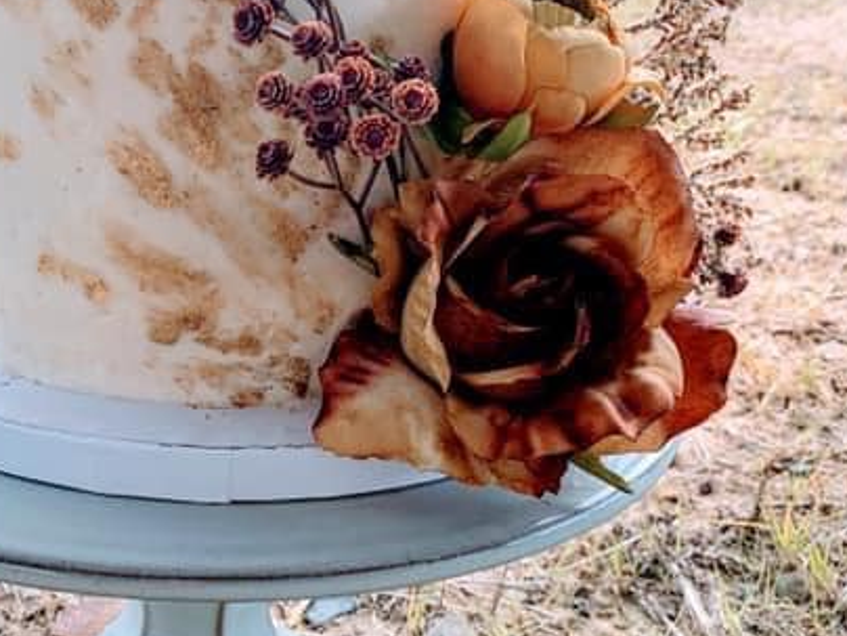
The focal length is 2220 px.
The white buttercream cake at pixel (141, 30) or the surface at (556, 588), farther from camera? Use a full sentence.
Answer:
Looking at the white buttercream cake at pixel (141, 30) and the surface at (556, 588), the one further back is the surface at (556, 588).
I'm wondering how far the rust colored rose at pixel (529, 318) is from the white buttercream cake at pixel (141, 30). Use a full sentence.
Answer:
In the real scene, the white buttercream cake at pixel (141, 30) and the rust colored rose at pixel (529, 318) are separated by 4.4 inches, point to point.
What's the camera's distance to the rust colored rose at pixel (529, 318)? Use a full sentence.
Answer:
The z-distance from the camera to the rust colored rose at pixel (529, 318) is 19.4 inches.
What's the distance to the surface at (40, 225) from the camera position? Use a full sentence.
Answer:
The surface at (40, 225) lies at roughly 21.5 inches from the camera.
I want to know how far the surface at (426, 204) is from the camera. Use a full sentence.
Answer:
In camera coordinates, the surface at (426, 204) has a depth of 19.6 inches.
